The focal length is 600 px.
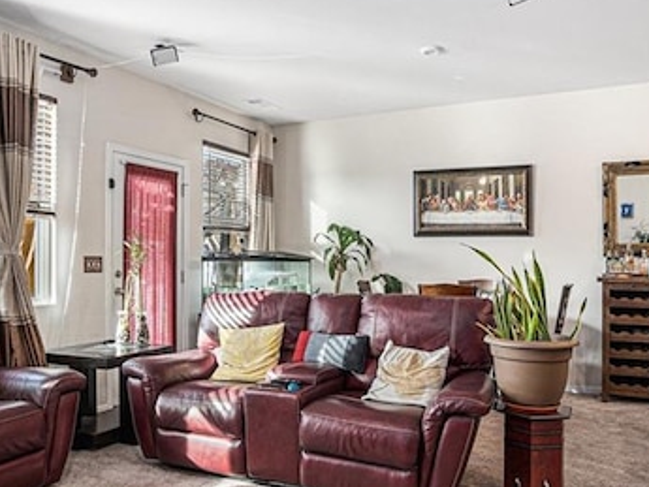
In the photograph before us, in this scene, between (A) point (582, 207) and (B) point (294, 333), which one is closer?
(B) point (294, 333)

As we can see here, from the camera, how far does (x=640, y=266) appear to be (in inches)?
201

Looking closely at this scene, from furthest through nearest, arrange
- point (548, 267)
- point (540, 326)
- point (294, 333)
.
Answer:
point (548, 267)
point (294, 333)
point (540, 326)

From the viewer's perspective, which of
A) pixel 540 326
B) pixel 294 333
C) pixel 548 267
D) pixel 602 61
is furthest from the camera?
pixel 548 267

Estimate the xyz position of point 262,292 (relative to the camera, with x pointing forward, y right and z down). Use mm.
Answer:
(4033, -412, 330)

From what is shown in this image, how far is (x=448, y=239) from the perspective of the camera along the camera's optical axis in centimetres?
595

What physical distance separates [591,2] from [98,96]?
354 cm

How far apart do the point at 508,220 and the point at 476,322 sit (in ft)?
8.60

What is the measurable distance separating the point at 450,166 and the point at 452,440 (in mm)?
3808

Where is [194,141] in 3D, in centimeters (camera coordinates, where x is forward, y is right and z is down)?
(569, -121, -95)

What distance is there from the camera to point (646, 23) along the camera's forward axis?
387cm

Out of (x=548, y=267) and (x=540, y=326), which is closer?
(x=540, y=326)

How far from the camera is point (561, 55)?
14.7 ft

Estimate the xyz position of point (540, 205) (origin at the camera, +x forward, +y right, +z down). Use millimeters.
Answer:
(5559, 2042, -353)

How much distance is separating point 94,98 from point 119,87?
0.94 feet

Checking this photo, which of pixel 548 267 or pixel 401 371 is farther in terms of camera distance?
pixel 548 267

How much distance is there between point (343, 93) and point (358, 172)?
3.52 feet

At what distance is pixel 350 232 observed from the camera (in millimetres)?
6219

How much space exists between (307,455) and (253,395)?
414mm

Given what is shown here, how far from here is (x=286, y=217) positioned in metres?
6.81

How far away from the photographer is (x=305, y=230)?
22.0ft

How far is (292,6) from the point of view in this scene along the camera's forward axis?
3.68 m

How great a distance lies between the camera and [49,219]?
4.33 metres
